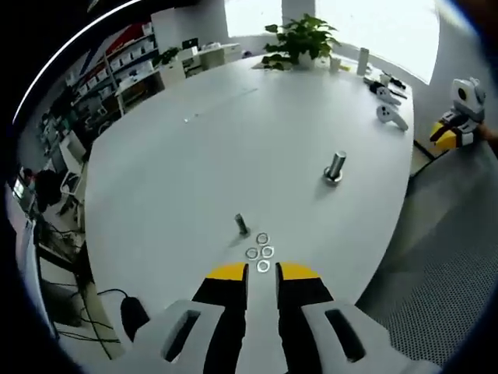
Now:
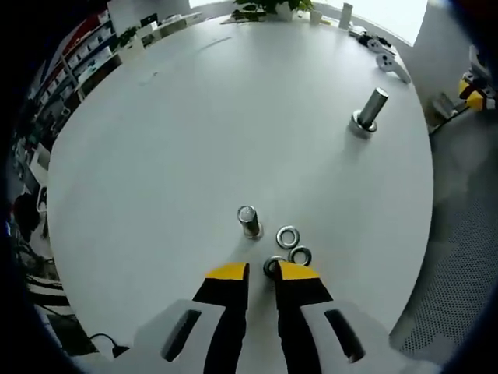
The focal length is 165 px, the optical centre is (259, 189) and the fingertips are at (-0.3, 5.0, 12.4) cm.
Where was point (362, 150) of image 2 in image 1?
[327, 195]
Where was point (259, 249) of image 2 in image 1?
[246, 243]
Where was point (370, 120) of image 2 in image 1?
[336, 174]
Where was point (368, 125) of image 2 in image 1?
[335, 178]
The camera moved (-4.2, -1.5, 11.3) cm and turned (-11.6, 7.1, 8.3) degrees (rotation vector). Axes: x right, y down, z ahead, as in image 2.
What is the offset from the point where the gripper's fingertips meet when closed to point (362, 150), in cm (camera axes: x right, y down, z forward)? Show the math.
Match in image 1: (327, 195)
Lens distortion: too large to triangulate
Depth by eye: about 16.7 cm
Right of the camera: about 12.5 cm
Down from the camera: about -4.7 cm
From the fingertips = (right, down, depth) - fingertips = (12.5, -4.7, 16.7) - (-0.3, 5.0, 12.4) = (12.8, -9.7, 4.3) cm
If I closed now, would that point be between the fingertips? no
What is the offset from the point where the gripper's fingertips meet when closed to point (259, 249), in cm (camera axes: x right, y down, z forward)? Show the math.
Match in image 1: (246, 243)
Lens distortion: small
With the camera's turn undone = (246, 243) rotated by (11.6, -7.1, -8.3) degrees = (232, 211)
Disparity in y = 211 - 249 = -38 px
Pixels from centre = 211 - 189 = 22 px
Depth = (focal length * move down - pixels from centre * move ahead) / disparity = (165 * (-1.5) - 22 * 11.3) / (-38) = (-247.5 - 248.6) / (-38) = -496.1 / (-38) = 13.1 cm
Right of the camera: about 0.1 cm
Down from the camera: about 5.0 cm
From the fingertips = (right, down, depth) - fingertips = (0.1, 5.0, 13.1) - (-0.3, 5.0, 12.4) = (0.4, 0.0, 0.7) cm
If I closed now, would that point be between the fingertips? maybe
